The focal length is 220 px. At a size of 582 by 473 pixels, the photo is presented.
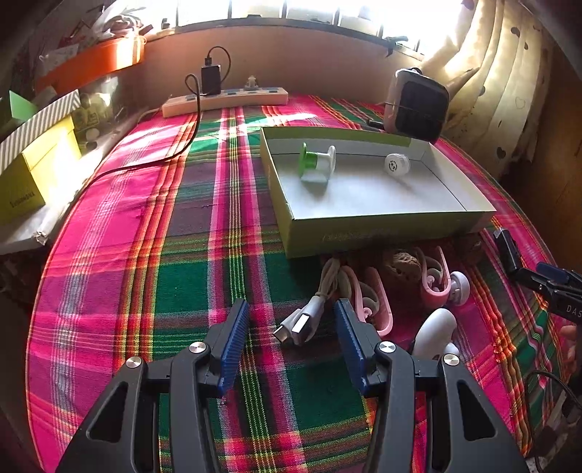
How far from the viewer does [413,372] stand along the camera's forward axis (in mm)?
60

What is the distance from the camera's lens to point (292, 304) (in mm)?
132

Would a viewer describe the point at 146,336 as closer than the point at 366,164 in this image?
Yes

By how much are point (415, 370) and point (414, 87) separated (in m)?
0.389

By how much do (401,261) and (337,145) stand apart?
0.573 ft

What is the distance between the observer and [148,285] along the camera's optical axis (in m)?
0.128

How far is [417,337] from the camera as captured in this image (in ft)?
0.321

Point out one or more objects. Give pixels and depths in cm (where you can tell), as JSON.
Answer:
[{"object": "white cap", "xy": [396, 165], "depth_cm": 22.2}, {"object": "walnut", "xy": [400, 265], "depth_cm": 12.6}, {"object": "green-and-white spool", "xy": [314, 160], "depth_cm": 19.3}, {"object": "white USB cable", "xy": [301, 323]}, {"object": "white gadget", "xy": [432, 331], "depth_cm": 9.6}, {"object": "green-sided open box", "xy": [378, 233], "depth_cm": 14.9}]

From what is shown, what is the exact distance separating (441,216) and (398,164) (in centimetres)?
9.7

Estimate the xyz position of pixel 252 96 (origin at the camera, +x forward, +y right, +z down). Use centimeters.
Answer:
(36.0, -7.4, -29.2)

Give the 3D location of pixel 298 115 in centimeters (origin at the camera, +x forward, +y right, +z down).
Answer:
(33.9, 1.2, -22.6)

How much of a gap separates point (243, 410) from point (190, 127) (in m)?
0.364

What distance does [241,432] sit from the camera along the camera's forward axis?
0.082m

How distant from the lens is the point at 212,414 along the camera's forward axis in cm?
8.7

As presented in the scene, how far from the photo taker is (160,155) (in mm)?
231

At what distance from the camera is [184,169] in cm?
21.3

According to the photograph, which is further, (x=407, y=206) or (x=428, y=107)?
(x=428, y=107)

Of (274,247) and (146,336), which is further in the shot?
(274,247)
